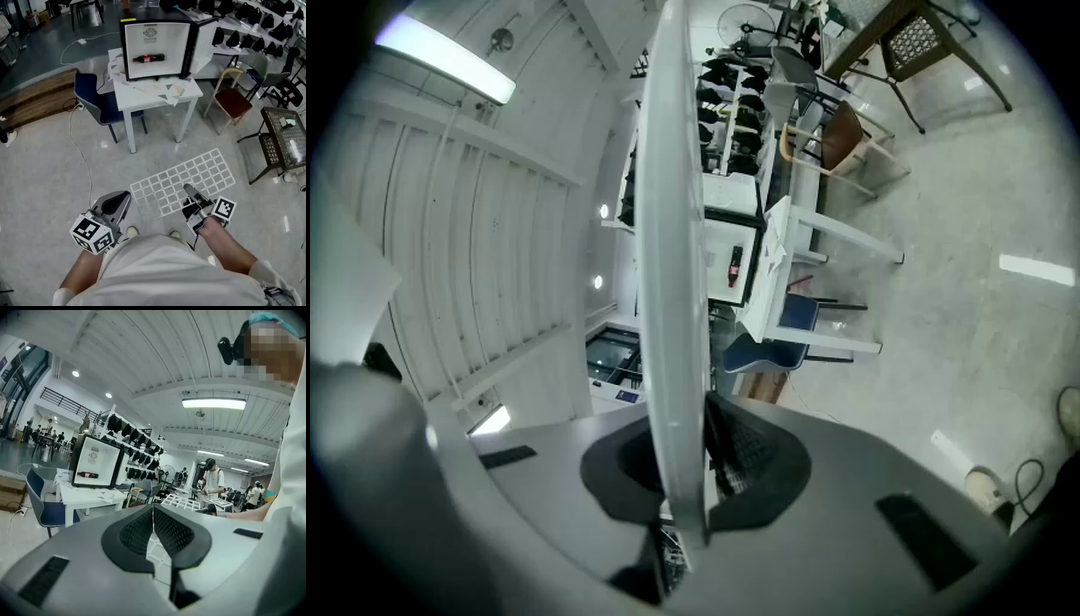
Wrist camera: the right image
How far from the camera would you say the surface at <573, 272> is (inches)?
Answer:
83.2
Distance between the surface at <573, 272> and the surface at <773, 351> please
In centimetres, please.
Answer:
246.7
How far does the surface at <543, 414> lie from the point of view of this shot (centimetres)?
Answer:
173.1
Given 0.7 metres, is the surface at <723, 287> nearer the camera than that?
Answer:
no
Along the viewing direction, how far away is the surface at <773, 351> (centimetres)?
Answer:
101.8
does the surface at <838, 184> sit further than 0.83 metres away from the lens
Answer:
yes
